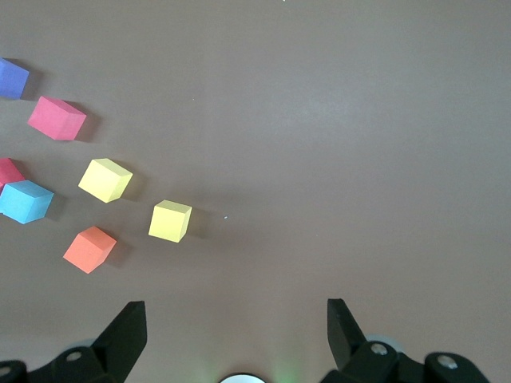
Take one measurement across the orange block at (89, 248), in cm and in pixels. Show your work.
Actual size ≈ 8.0 cm
Endpoints: (78, 266), (101, 231)
Size in the image = √((101 - 78)² + (266 - 231)²) = 42 px
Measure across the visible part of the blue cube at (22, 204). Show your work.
Actual size ≈ 8.1 cm
Endpoints: (15, 219), (33, 183)
Size in the image = √((33 - 15)² + (219 - 183)²) = 40 px
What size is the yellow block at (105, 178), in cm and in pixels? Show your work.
Actual size ≈ 7.5 cm
Endpoints: (95, 196), (115, 163)
Size in the image = √((115 - 95)² + (196 - 163)²) = 39 px
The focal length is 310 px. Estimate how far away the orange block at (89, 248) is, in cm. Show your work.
Depth = focal length · actual size / size in the image = 310 · 8.0 / 42 = 59.0 cm
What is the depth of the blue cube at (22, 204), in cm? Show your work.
Depth = focal length · actual size / size in the image = 310 · 8.1 / 40 = 62.8 cm
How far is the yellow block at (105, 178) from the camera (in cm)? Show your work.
Depth = focal length · actual size / size in the image = 310 · 7.5 / 39 = 59.6 cm
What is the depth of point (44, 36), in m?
0.601
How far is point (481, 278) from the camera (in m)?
0.659
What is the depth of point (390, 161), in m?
0.624
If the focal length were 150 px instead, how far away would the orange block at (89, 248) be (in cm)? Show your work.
Depth = focal length · actual size / size in the image = 150 · 8.0 / 42 = 28.6 cm
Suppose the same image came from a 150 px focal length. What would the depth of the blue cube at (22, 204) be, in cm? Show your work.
Depth = focal length · actual size / size in the image = 150 · 8.1 / 40 = 30.4 cm
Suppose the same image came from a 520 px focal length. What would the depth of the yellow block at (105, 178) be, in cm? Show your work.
Depth = focal length · actual size / size in the image = 520 · 7.5 / 39 = 100.0 cm
